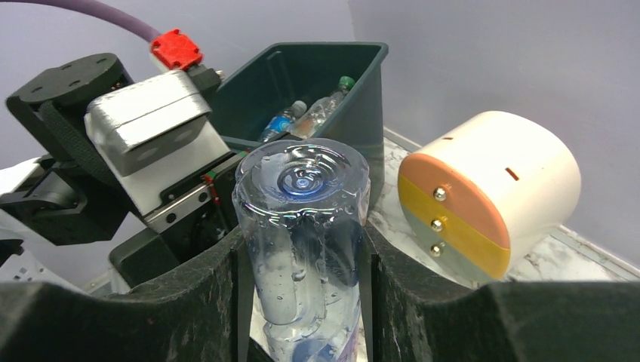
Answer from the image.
i need the depth for the spot at pixel (525, 80)
Answer in a sentence. Answer: The z-distance from the camera to the spot at pixel (525, 80) is 544 millimeters.
Could you estimate how far the spot at pixel (598, 245) is from the camera? Answer in a sentence. Answer: The camera sees the spot at pixel (598, 245) at a depth of 595 millimeters.
Distance of the spot at pixel (388, 138) from the lens? Answer in a sentence. Answer: From the lens, the spot at pixel (388, 138) is about 944 millimeters away.
